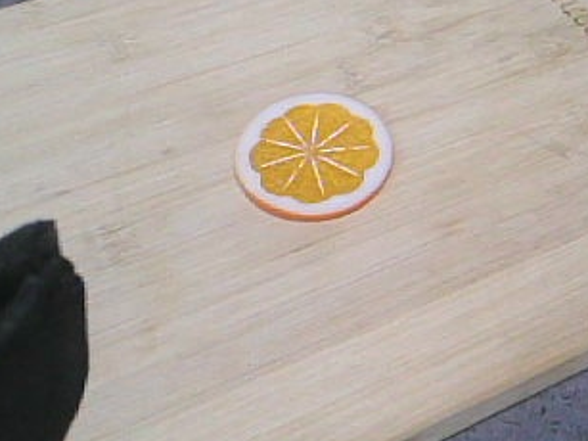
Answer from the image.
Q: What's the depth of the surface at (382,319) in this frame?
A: About 30.6 centimetres
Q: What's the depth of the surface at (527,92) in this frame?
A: About 35.8 centimetres
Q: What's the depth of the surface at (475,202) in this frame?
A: About 33.0 centimetres
